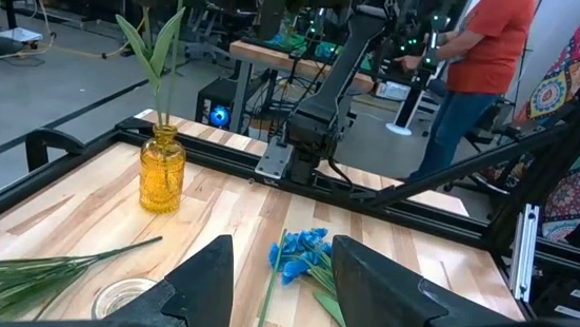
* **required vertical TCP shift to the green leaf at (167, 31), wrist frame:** 0.094 m up
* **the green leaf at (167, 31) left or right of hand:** left
